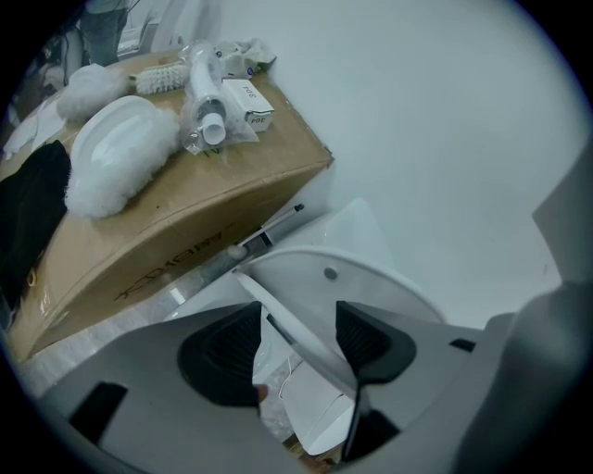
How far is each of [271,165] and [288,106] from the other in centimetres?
20.6

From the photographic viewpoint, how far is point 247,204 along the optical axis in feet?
0.796

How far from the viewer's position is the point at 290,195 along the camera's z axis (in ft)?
1.361

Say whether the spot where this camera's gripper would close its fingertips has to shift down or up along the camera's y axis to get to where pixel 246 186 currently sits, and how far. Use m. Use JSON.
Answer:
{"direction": "up", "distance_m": 0.124}

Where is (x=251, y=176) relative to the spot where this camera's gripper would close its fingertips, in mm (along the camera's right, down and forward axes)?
(-77, -142, 79)

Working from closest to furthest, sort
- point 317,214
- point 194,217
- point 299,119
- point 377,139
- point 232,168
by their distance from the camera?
point 194,217 < point 232,168 < point 377,139 < point 299,119 < point 317,214

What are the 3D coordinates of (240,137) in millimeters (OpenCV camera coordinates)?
(-85, -146, 171)

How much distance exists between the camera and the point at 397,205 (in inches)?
9.89

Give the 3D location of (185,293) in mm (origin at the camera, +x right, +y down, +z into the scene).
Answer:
(-572, 291, 568)

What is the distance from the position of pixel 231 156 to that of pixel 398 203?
12.39 inches

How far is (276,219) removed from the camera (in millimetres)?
598

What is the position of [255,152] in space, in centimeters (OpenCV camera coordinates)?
(-7.0, -13.7, 20.0)

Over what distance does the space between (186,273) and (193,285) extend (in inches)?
2.77

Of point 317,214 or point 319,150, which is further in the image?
point 317,214

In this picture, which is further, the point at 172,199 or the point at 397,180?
the point at 397,180

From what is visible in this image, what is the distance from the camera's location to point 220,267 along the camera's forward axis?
690mm

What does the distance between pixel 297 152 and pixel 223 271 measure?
2.303 feet

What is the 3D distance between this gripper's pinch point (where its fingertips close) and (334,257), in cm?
4.6

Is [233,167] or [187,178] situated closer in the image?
[187,178]

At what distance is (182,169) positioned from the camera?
5.48 inches

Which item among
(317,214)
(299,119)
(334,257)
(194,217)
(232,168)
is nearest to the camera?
(334,257)

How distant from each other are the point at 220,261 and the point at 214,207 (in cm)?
64.0

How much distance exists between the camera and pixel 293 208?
1.545 ft

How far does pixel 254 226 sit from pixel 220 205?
0.419 meters

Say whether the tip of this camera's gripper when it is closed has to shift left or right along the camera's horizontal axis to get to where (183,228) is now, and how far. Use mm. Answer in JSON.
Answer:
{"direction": "left", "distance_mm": 164}

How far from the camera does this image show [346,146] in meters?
0.261

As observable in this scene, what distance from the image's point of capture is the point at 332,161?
0.295 meters
